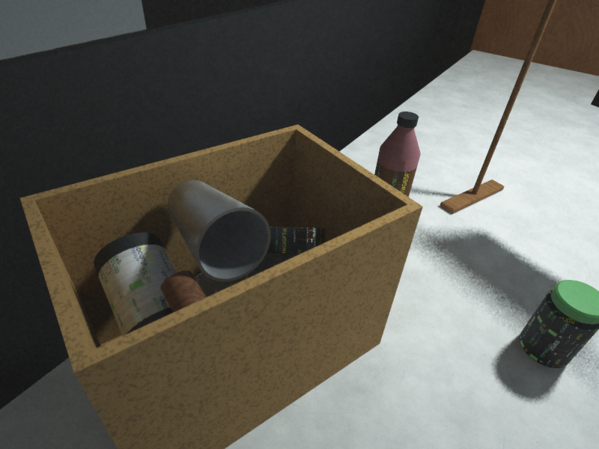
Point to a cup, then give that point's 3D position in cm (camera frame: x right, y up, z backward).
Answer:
(225, 237), at (-7.6, -1.4, -40.6)

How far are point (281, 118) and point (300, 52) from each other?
0.16 m

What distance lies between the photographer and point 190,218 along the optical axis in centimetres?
34.9

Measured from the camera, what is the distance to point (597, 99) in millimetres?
544

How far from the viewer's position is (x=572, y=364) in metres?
0.50

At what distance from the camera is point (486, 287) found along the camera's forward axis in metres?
0.59

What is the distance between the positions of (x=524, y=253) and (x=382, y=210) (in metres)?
0.39

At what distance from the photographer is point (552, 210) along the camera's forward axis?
75.9 cm

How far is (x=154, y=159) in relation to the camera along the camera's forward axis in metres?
0.70

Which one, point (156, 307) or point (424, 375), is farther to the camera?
point (424, 375)

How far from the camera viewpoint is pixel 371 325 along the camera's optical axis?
0.45 metres

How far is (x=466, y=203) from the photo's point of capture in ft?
2.43

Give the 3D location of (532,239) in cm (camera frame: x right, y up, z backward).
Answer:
(40.8, -2.6, -68.8)

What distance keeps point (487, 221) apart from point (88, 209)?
645mm

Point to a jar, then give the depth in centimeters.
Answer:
(561, 324), 44.6 centimeters

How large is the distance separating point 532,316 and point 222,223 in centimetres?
40.0

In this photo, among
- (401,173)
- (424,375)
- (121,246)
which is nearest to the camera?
(121,246)

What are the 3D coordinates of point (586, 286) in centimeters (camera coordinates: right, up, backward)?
(33.5, -7.2, -46.0)

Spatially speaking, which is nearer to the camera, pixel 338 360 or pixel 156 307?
pixel 156 307
